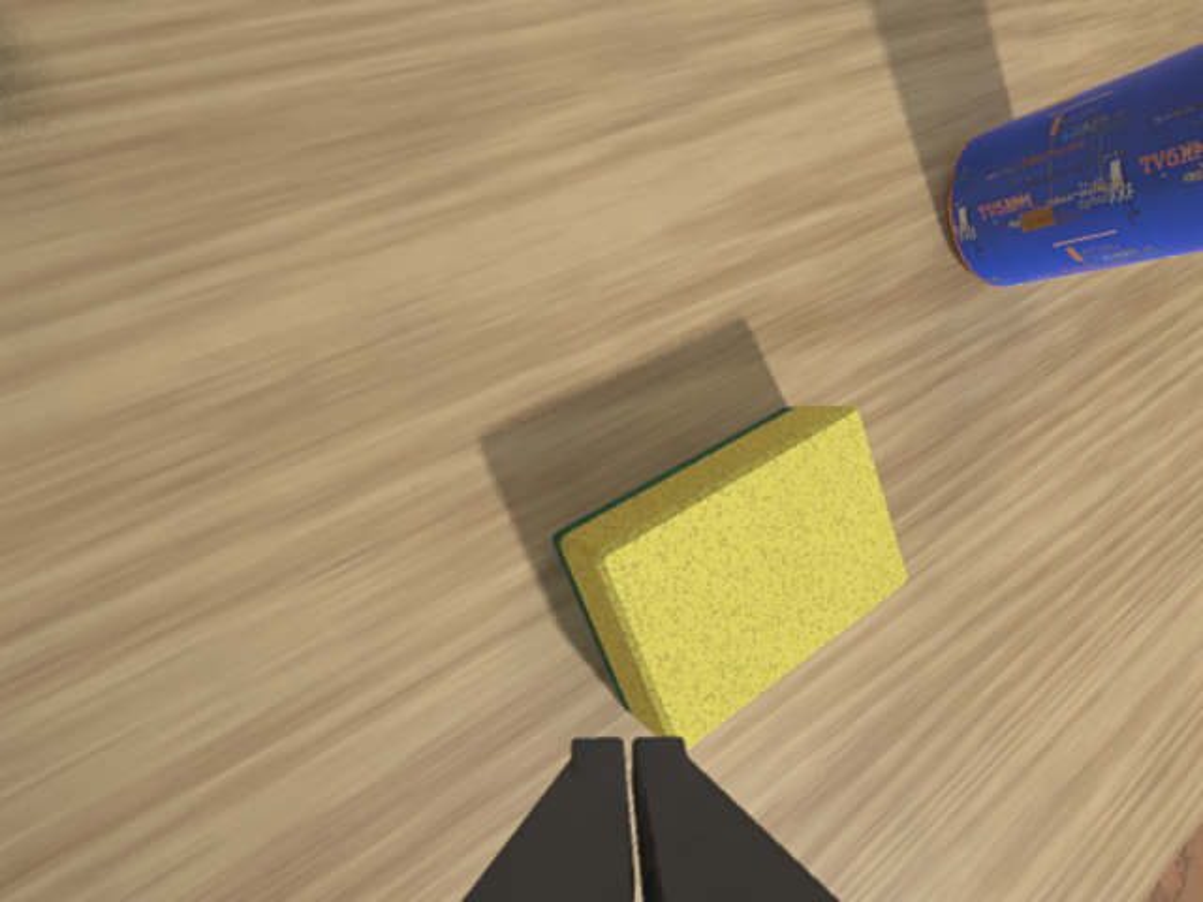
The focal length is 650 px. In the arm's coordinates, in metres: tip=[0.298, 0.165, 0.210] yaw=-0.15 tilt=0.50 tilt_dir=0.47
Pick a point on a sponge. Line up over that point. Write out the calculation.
Sponge: at (734, 566)
Going straight down, the gripper lands at: (439, 572)
Offset right in the picture ≈ 0.079 m
Offset up in the picture ≈ 0.001 m
Picture right, in the arm's axes = (cos(yaw), sin(yaw)) = (cos(-0.15), sin(-0.15)) = (0.989, -0.149)
Picture up, in the arm's axes = (-sin(yaw), cos(yaw)) = (0.149, 0.989)
Move = offset right * picture right + offset up * picture up = 0.079 * (0.989, -0.149) + 0.001 * (0.149, 0.989) = (0.078, -0.011) m
New position = tip + move = (0.298, 0.165) + (0.078, -0.011) = (0.376, 0.154) m
Distance to move = sqrt(0.078^2 + (-0.011)^2) = 0.079 m
Already lined up (within 0.02 m)? 0.079 >= 0.02, so no
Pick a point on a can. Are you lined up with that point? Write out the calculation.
Can: at (1087, 179)
Going straight down, the gripper lands at: (439, 572)
Offset right in the picture ≈ 0.210 m
Offset up in the picture ≈ 0.128 m
Picture right, in the arm's axes = (cos(yaw), sin(yaw)) = (cos(-0.15), sin(-0.15)) = (0.989, -0.149)
Picture up, in the arm's axes = (-sin(yaw), cos(yaw)) = (0.149, 0.989)
Move = offset right * picture right + offset up * picture up = 0.210 * (0.989, -0.149) + 0.128 * (0.149, 0.989) = (0.227, 0.095) m
New position = tip + move = (0.298, 0.165) + (0.227, 0.095) = (0.525, 0.260) m
Distance to move = sqrt(0.227^2 + 0.095^2) = 0.246 m
Lined up (within 0.02 m)? 0.246 >= 0.02, so no
